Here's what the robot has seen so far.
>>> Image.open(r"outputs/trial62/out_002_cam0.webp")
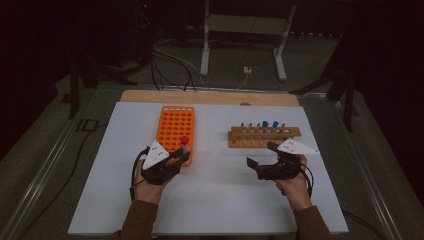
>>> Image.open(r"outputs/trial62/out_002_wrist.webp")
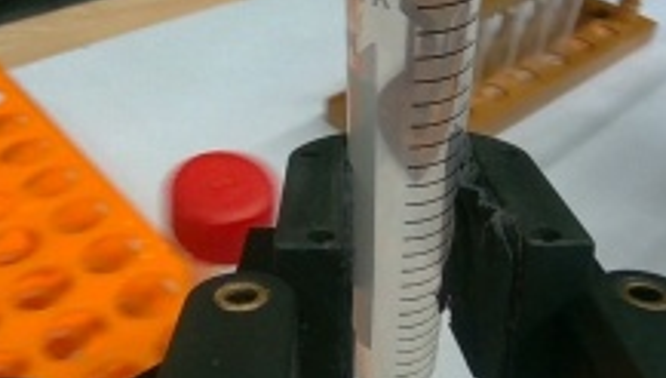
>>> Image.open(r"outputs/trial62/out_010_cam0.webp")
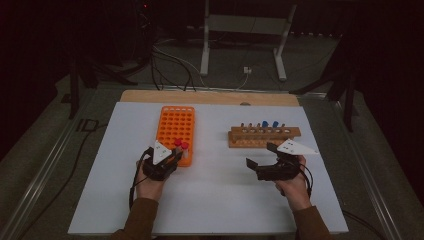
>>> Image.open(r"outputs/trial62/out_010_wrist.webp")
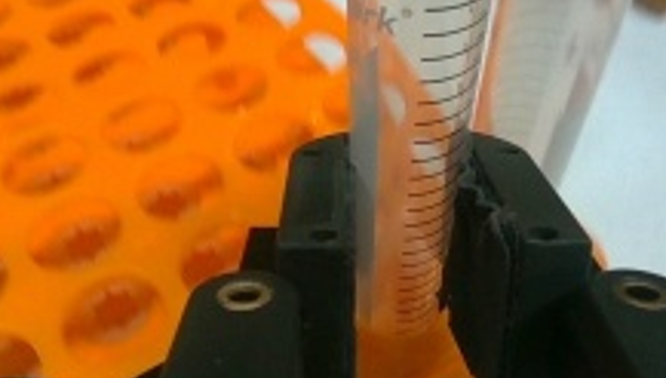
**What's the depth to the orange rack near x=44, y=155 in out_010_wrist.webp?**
about 14.8 centimeters

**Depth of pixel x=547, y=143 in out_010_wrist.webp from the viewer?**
about 8.4 centimeters

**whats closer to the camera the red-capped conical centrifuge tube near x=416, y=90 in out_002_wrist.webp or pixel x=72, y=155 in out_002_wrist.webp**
the red-capped conical centrifuge tube near x=416, y=90 in out_002_wrist.webp

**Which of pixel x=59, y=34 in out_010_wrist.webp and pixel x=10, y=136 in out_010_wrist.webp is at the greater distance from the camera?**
pixel x=59, y=34 in out_010_wrist.webp

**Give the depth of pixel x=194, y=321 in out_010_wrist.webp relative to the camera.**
about 6.7 centimeters

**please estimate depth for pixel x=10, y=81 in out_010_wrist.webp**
about 16.4 centimeters

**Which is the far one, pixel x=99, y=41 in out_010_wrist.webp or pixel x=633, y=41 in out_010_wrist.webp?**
pixel x=633, y=41 in out_010_wrist.webp

